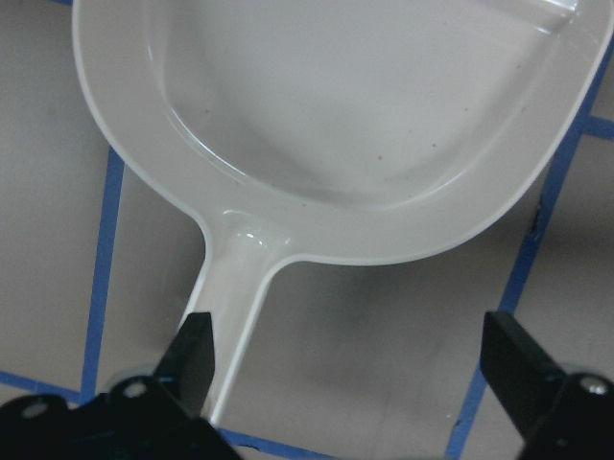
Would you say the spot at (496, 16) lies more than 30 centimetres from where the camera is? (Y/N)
N.

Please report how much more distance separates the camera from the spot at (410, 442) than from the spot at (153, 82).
3.7 centimetres.

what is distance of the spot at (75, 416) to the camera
9.2 centimetres.

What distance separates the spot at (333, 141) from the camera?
24.1 centimetres.

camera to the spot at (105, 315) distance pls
27.4 centimetres.

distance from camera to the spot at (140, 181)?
25.8 centimetres.

